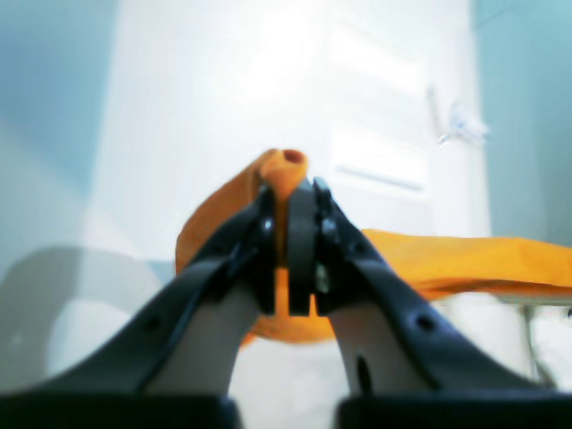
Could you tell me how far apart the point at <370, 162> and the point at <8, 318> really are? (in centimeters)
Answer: 53.8
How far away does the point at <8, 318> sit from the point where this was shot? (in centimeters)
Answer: 30.7
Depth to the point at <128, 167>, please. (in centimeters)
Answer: 38.9
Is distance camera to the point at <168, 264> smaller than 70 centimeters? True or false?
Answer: True
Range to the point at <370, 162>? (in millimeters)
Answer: 586
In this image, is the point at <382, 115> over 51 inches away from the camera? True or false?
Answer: False
